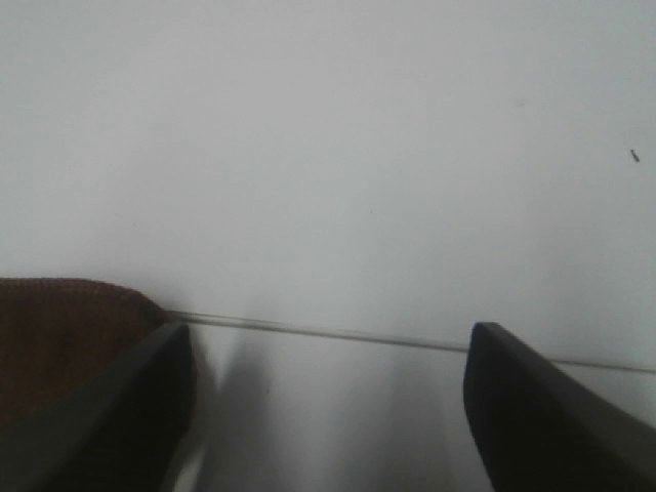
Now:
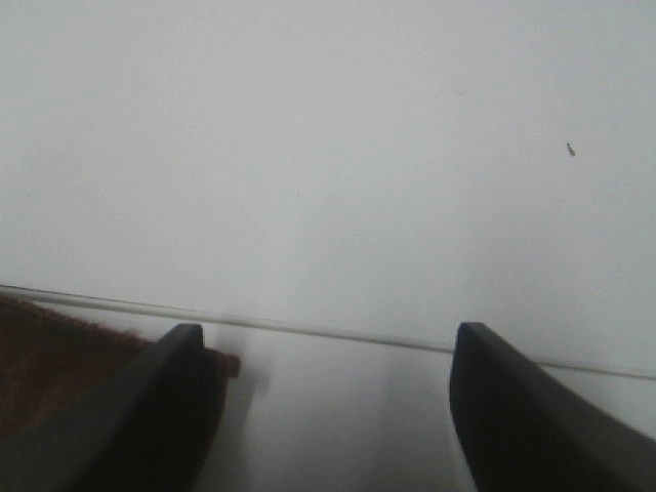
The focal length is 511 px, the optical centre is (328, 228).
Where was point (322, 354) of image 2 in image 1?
[407, 365]
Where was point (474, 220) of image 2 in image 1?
[542, 231]
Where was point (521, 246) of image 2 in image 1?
[591, 255]
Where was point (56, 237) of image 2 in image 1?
[160, 262]
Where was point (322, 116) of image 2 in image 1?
[386, 132]
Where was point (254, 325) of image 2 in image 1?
[343, 339]
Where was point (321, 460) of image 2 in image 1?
[415, 464]
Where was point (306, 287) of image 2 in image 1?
[387, 302]
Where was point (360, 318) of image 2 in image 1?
[439, 330]
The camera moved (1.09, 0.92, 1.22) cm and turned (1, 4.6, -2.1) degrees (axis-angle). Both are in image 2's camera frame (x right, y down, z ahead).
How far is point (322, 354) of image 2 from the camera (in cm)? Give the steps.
Match in image 1: (407, 365)
Lens distortion: small
Without the rotation = (407, 365) rotated by (-1, -4.6, 2.1) degrees = (361, 375)
Parallax in x = 361 - 322 = 39 px
Pixels from centre = 361 - 328 = 33 px
Depth = (focal length * move right - pixels from centre * move ahead) / parallax = (511 * 1.09 - 33 * 1.22) / 39 = (556.99 - 40.26) / 39 = 516.73 / 39 = 13.2 cm
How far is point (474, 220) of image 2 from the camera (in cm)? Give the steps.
Match in image 1: (542, 231)
Lens distortion: small
Without the rotation = (542, 231) rotated by (-1, -4.6, 2.1) degrees = (495, 247)
Parallax in y = 247 - 220 = 27 px
Pixels from centre = 247 - 228 = 19 px
Depth = (focal length * move down - pixels from centre * move ahead) / parallax = (511 * 0.92 - 19 * 1.22) / 27 = (470.12 - 23.18) / 27 = 446.94 / 27 = 16.6 cm
